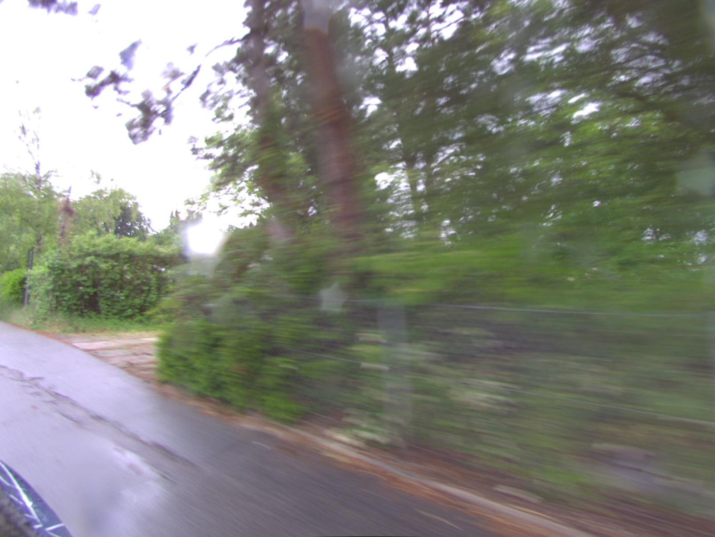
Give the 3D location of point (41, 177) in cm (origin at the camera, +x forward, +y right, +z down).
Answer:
(2005, -1385, -386)

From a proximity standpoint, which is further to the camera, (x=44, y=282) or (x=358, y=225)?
(x=44, y=282)

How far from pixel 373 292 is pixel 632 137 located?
2185mm

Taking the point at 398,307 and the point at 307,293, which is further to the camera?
the point at 307,293

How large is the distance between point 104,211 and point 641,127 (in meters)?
23.5

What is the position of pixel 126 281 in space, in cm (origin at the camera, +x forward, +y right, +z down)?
(1498, -759, 41)

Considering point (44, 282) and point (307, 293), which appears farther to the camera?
point (44, 282)

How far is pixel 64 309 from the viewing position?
524 inches

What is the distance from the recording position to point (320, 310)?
419cm

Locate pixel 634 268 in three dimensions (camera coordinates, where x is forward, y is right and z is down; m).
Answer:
(2.28, 1.45, 0.00)

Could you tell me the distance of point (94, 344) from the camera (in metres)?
10.4

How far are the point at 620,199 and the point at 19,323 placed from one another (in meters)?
18.2

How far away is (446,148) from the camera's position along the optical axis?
2378 millimetres

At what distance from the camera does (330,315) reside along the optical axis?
489 centimetres

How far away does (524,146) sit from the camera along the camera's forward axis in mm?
2172

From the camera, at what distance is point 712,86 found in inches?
83.4

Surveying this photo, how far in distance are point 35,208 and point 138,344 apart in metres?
12.1

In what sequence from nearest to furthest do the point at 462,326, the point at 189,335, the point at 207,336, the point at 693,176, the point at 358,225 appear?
the point at 693,176 < the point at 358,225 < the point at 462,326 < the point at 207,336 < the point at 189,335

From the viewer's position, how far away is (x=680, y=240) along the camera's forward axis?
235 cm

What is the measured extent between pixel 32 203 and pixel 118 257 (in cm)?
748

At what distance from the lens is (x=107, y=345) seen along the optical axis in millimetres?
10185

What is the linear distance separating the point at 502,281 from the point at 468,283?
0.89m

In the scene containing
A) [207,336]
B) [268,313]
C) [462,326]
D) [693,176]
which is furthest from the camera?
[207,336]
